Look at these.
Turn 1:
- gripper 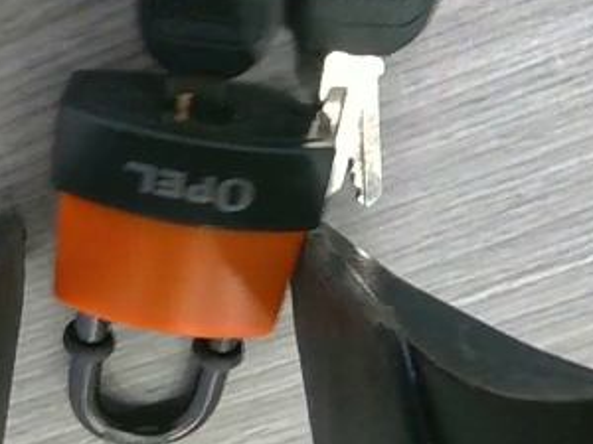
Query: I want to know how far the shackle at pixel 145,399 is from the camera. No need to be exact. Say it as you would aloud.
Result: Seventeen centimetres
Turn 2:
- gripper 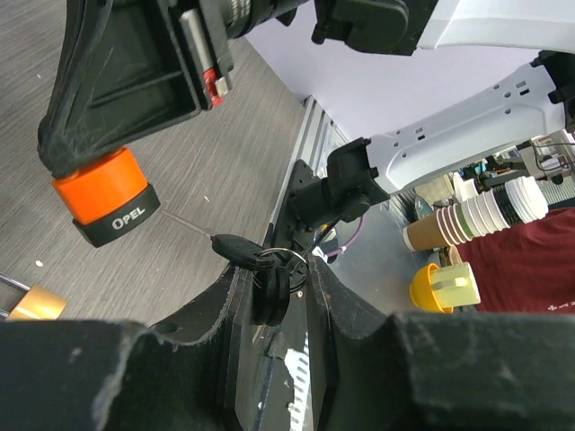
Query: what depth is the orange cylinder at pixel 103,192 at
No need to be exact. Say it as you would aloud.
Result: Eighteen centimetres
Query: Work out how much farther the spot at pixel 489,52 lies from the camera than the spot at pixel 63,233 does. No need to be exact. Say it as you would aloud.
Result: Thirty-four centimetres
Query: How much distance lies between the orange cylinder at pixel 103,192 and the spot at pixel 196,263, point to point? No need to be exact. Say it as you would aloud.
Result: Twenty centimetres
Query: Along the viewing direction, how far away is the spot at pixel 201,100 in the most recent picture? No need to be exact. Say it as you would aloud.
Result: Nineteen centimetres
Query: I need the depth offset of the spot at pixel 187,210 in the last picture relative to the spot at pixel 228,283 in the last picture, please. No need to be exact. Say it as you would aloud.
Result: Twenty-eight centimetres
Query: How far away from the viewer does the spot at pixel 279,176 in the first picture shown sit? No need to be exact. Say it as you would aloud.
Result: Twelve centimetres
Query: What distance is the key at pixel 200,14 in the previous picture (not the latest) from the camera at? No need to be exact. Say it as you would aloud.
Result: Twelve centimetres
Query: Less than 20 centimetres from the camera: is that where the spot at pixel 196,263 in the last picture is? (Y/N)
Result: N
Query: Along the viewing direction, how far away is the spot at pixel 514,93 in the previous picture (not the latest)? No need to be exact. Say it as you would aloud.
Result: Fifteen centimetres
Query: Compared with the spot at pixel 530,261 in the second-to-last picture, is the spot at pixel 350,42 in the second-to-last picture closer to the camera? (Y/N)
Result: Y
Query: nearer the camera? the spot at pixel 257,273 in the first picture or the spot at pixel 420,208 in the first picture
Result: The spot at pixel 257,273 in the first picture
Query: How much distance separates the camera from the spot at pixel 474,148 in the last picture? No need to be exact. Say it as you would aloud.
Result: Thirty-nine centimetres
